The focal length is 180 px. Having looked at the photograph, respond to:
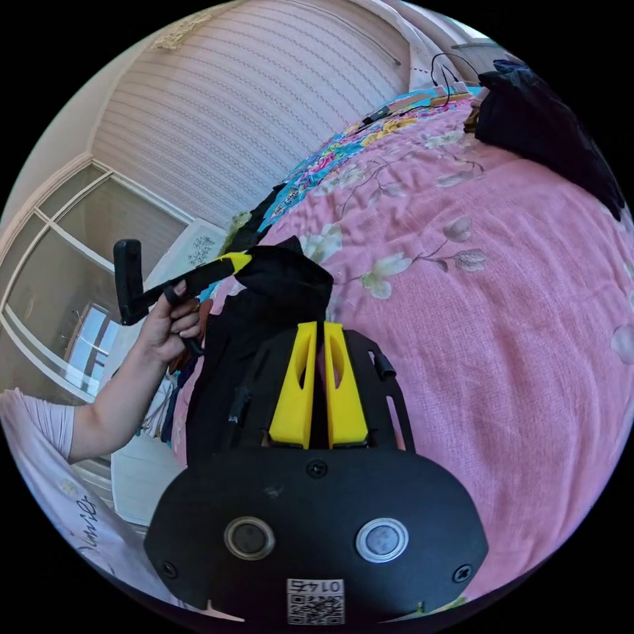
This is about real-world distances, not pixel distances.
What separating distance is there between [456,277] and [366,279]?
114mm

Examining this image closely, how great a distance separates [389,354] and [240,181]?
250.3cm

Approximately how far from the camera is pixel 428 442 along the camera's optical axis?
11.1cm

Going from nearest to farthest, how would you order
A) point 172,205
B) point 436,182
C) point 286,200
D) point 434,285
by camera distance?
point 434,285 → point 436,182 → point 286,200 → point 172,205

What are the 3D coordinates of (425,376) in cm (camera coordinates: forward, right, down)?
(13.7, 9.2, 4.6)

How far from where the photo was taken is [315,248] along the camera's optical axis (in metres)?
0.401

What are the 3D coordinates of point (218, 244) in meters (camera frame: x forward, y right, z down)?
(2.080, -1.286, -1.013)

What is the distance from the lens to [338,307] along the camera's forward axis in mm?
252

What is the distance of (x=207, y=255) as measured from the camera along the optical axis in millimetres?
1927

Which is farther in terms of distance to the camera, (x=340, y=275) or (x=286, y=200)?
(x=286, y=200)

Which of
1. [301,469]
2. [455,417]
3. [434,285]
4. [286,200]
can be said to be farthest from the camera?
[286,200]

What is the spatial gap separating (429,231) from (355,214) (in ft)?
0.608

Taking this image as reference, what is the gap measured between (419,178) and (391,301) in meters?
0.274

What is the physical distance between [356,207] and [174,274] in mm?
2054

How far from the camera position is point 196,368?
74.5cm

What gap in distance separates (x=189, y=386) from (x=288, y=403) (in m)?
0.897

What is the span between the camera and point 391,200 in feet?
0.923

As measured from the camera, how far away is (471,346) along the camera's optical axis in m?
0.120

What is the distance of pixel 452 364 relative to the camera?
12.6 cm

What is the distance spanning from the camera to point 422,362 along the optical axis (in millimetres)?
143

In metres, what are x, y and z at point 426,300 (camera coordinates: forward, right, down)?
(0.161, 0.107, -0.021)

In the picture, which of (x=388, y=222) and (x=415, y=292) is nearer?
(x=415, y=292)
